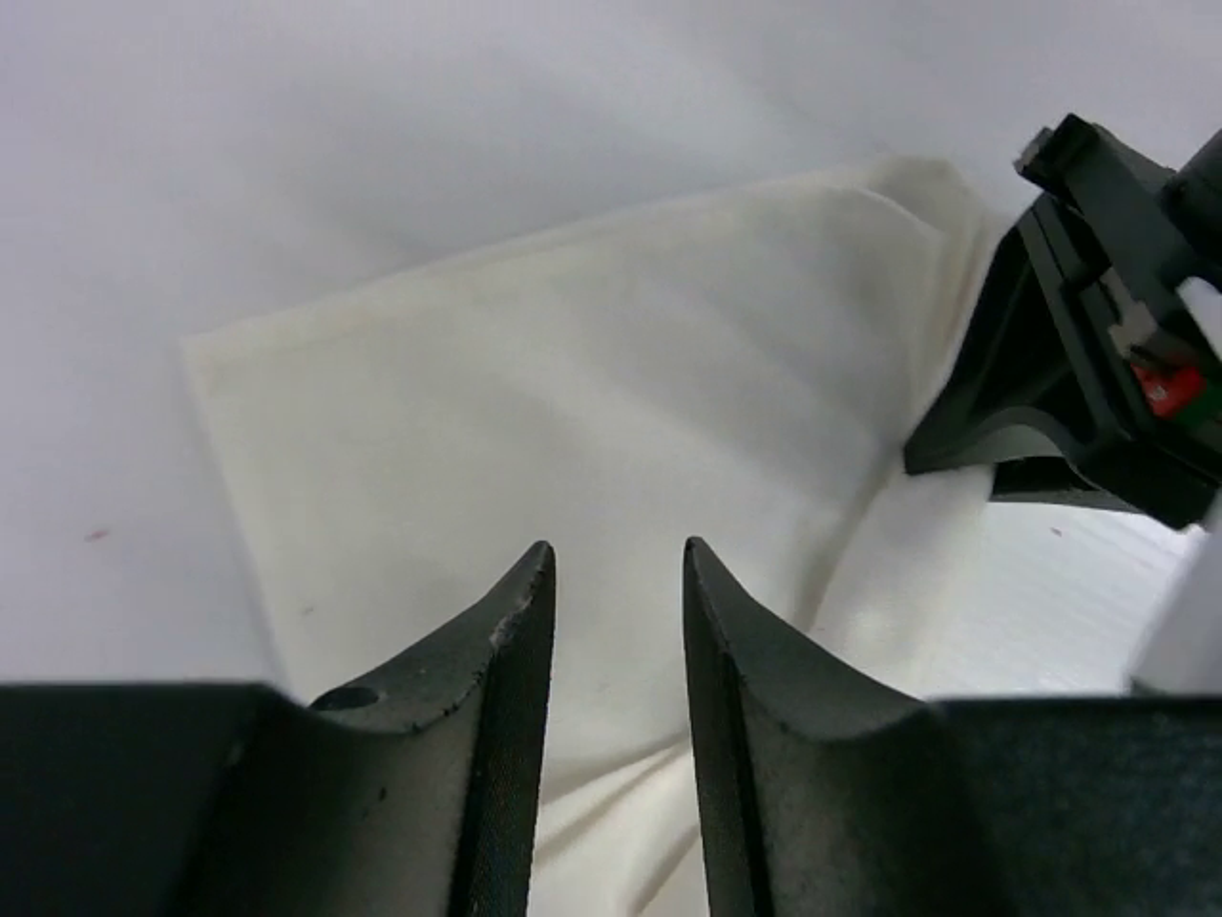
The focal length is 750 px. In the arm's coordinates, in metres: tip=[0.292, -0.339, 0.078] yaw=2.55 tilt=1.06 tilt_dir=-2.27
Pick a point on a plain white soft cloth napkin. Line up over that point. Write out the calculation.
Plain white soft cloth napkin: at (715, 367)
Spot straight below the gripper: (571, 565)
Error right in the picture: about 0.044 m
Error up in the picture: about 0.061 m
Picture right, in the arm's axes = (cos(yaw), sin(yaw)) = (cos(2.55), sin(2.55)) = (-0.830, 0.558)
Picture up, in the arm's axes = (-sin(yaw), cos(yaw)) = (-0.558, -0.830)
Move = error right * picture right + error up * picture up = 0.044 * (-0.830, 0.558) + 0.061 * (-0.558, -0.830) = (-0.071, -0.026) m
Target = tip + move = (0.292, -0.339) + (-0.071, -0.026) = (0.221, -0.365) m
Length of the move = sqrt((-0.071)^2 + (-0.026)^2) = 0.076 m
Lined up to begin with (within 0.02 m)? 0.076 >= 0.02, so no
